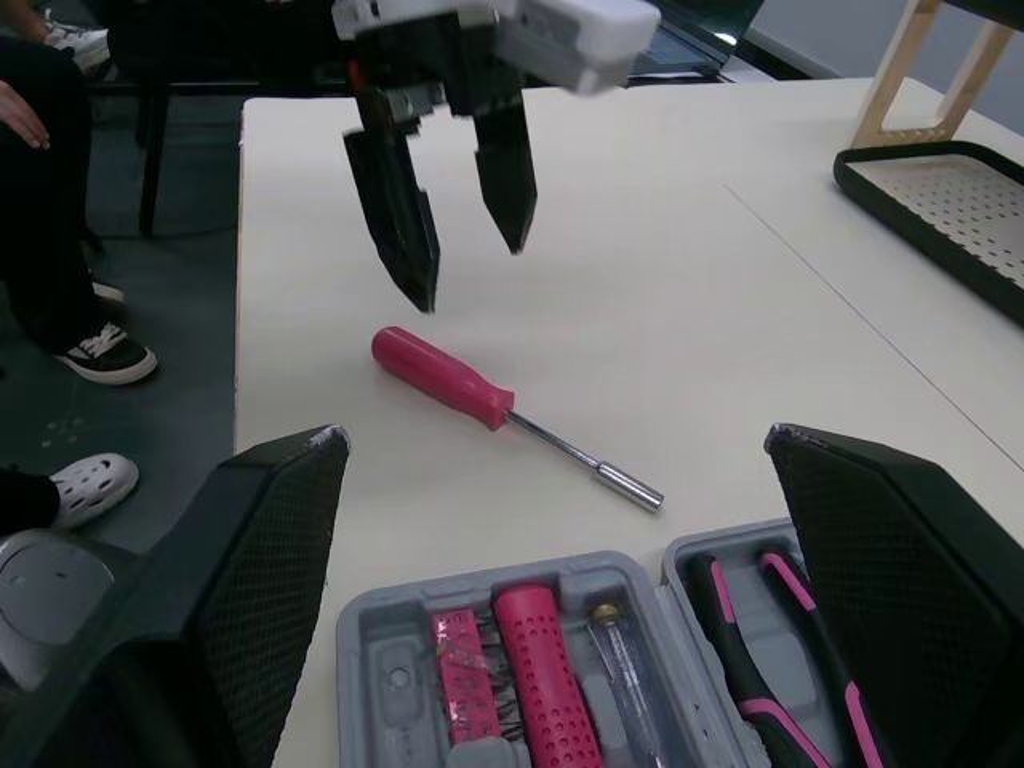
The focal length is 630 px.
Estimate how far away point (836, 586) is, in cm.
8.3
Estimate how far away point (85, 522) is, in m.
0.99
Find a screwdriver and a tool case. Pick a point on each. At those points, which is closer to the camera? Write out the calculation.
Screwdriver: at (404, 352), depth ~ 33.2 cm
Tool case: at (916, 575), depth ~ 6.7 cm
Depths: 6.7 < 33.2
Closer to the camera: tool case
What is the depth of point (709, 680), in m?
0.22
